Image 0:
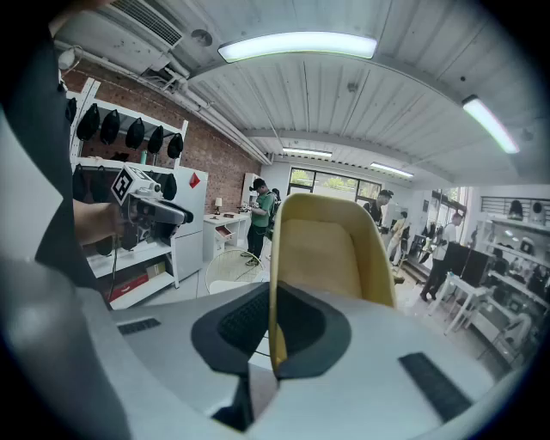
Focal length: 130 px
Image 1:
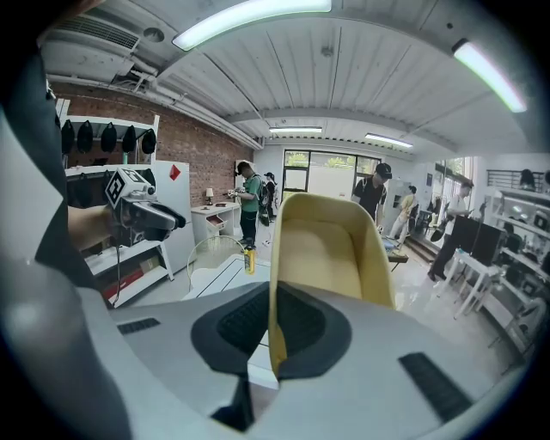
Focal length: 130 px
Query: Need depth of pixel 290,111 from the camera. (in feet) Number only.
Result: 7.2
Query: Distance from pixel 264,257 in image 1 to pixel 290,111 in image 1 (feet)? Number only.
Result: 9.6
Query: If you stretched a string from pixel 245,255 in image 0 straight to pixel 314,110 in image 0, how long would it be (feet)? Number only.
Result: 10.0
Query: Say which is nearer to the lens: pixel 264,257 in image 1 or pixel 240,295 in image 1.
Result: pixel 240,295 in image 1
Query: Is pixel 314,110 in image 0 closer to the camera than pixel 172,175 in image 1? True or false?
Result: False
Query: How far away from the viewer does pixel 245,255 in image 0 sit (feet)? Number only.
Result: 8.8
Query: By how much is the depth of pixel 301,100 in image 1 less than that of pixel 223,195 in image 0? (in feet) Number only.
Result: 3.9
